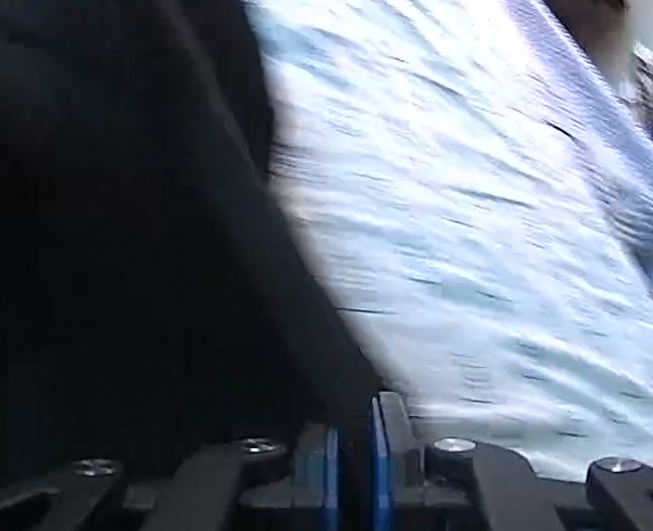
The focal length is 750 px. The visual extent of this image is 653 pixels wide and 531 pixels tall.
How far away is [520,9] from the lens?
1.323 m

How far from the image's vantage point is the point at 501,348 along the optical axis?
1.480ft

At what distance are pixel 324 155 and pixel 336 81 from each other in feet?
0.349

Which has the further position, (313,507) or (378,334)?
(378,334)

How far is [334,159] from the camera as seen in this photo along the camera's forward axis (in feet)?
1.518

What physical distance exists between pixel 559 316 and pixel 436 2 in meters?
0.509

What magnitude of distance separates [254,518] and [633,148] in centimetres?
119.2

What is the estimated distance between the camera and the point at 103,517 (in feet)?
0.267

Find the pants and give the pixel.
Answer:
(23, 215)

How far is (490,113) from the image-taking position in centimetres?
74.6

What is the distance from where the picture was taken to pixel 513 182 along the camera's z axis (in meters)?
0.659

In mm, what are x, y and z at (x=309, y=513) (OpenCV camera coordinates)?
(-2, 32, 92)

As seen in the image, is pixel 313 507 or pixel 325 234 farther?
pixel 325 234

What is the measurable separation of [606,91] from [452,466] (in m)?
1.247

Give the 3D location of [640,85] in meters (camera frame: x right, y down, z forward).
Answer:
(0.891, -0.511, 1.957)

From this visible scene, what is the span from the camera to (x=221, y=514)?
8.0cm

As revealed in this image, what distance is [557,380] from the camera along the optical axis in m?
0.474
